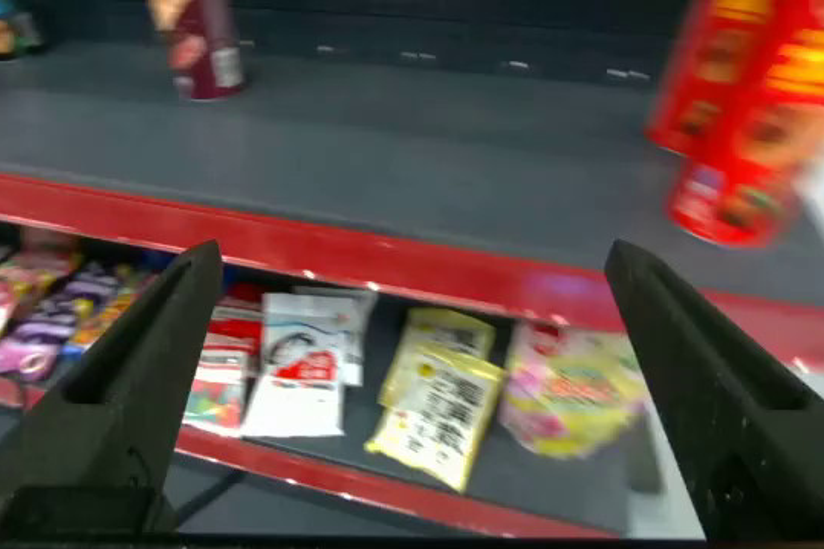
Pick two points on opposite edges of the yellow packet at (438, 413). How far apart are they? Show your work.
Real size ≈ 12.3 cm
Endpoints: (398, 399), (484, 430)
Size in pixels = √((484 - 398)² + (430 - 399)²) = 91 px
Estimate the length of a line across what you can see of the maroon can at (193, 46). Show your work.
Real size ≈ 6.3 cm
Endpoints: (170, 52), (234, 36)
Size in pixels = √((234 - 170)² + (52 - 36)²) = 66 px
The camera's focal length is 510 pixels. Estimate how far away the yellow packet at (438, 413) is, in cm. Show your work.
Distance = focal length × real size / size in pixels = 510 × 12.3 / 91 = 68.9 cm
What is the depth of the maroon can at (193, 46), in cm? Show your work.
Distance = focal length × real size / size in pixels = 510 × 6.3 / 66 = 48.7 cm
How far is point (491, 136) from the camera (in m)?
0.452
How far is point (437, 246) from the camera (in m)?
0.340
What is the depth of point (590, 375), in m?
0.576
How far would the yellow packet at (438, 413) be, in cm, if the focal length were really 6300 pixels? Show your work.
Distance = focal length × real size / size in pixels = 6300 × 12.3 / 91 = 851.5 cm
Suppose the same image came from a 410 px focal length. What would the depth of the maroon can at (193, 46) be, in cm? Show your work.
Distance = focal length × real size / size in pixels = 410 × 6.3 / 66 = 39.1 cm
